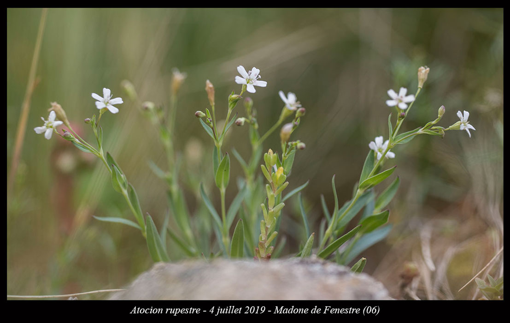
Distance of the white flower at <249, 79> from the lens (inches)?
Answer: 8.0 inches.
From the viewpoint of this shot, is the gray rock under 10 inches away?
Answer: Yes.
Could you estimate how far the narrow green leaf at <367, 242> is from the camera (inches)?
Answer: 8.8 inches.
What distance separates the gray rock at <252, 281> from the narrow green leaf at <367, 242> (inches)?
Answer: 2.5 inches.
